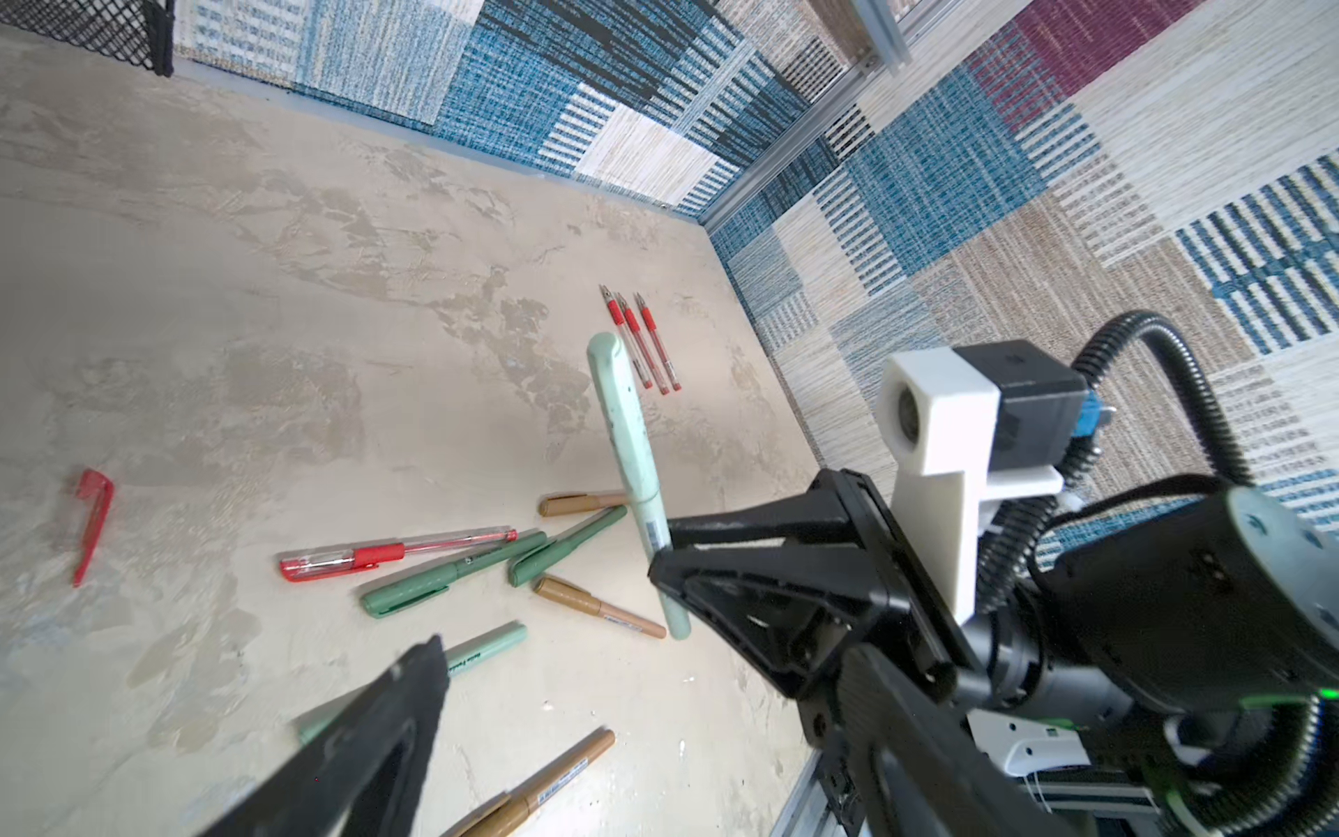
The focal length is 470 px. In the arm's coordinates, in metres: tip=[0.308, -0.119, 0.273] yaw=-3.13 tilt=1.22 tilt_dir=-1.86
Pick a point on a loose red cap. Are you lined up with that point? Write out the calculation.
Loose red cap: at (92, 521)
Going straight down, the gripper lands at: (329, 748)
Gap right in the image ≈ -0.136 m
Gap up in the image ≈ 0.082 m
Image right, in the arm's axes = (cos(yaw), sin(yaw)) = (cos(-3.13), sin(-3.13)) = (-1.000, -0.012)
Image up, in the arm's axes = (-sin(yaw), cos(yaw)) = (0.012, -1.000)
Move = gap right × image right + gap up × image up = -0.136 × (-1.000, -0.012) + 0.082 × (0.012, -1.000) = (0.137, -0.080) m
Target = tip + move = (0.308, -0.119) + (0.137, -0.080) = (0.445, -0.199) m
Distance to move = √(0.137² + (-0.080)²) = 0.159 m
Lined up (within 0.02 m)? 0.159 ≥ 0.02, so no
